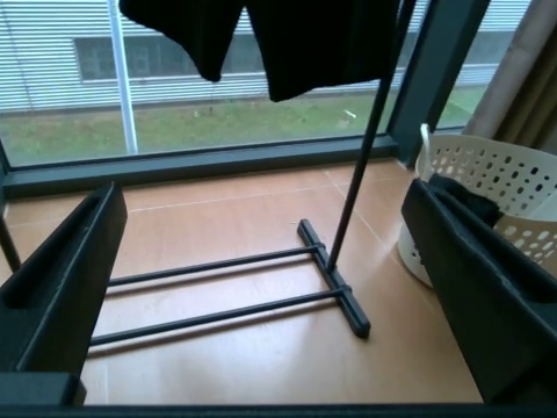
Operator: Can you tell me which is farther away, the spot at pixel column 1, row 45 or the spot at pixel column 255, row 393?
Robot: the spot at pixel column 1, row 45
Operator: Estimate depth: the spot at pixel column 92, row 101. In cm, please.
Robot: roughly 115.2 cm
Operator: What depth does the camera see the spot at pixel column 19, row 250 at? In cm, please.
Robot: roughly 99.9 cm
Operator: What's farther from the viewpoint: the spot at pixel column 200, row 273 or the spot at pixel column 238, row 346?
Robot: the spot at pixel column 200, row 273
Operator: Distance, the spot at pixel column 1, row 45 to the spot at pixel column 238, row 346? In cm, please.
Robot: roughly 102.9 cm
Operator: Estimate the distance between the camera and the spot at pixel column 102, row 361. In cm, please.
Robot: roughly 80.0 cm
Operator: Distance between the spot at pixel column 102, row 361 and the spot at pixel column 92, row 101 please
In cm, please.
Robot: roughly 79.4 cm
